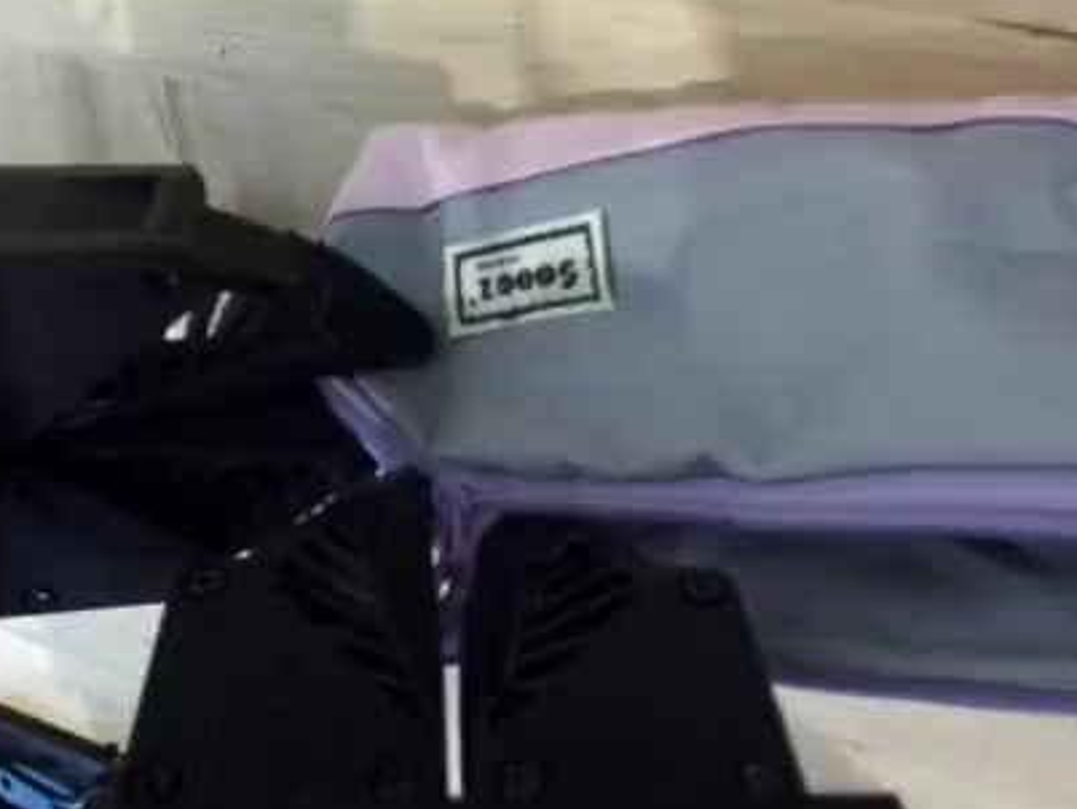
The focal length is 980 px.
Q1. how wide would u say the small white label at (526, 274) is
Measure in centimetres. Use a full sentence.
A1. The small white label at (526, 274) has a width of 2.0 cm.

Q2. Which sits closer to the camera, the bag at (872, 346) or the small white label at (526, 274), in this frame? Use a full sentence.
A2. Measured from the camera, the closer of the bag at (872, 346) and the small white label at (526, 274) is the bag.

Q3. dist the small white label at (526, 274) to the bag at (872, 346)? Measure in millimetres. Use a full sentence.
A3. The vector from the small white label at (526, 274) to the bag at (872, 346) has a length of 72 mm.

